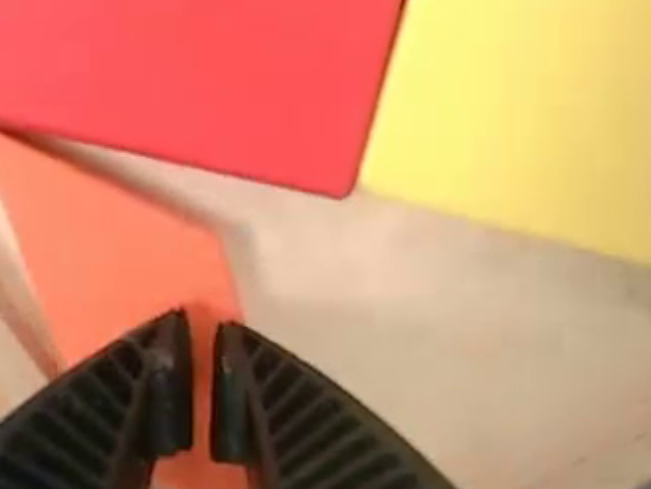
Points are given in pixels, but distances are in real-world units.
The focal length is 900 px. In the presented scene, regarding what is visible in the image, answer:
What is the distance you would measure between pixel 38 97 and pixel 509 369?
0.083 m

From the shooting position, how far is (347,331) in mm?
142

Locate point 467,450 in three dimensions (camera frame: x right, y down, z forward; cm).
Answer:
(2.3, 3.3, 15.0)

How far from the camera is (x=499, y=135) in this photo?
0.132 m

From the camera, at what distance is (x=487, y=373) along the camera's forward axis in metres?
0.147

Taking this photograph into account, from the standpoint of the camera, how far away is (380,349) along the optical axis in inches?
5.65

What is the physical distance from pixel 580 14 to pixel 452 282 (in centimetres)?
4.4

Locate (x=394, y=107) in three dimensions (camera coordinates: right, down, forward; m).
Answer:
(0.010, -0.019, 0.128)

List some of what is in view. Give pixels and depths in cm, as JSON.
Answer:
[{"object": "red triangle", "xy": [186, 0], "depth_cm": 11.9}]

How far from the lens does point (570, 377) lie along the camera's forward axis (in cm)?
14.8

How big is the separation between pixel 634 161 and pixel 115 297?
0.078 m

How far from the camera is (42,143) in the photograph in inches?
4.95

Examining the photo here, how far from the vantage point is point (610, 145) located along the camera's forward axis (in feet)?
0.442

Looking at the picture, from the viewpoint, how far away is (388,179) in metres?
0.130

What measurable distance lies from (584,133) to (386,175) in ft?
0.096
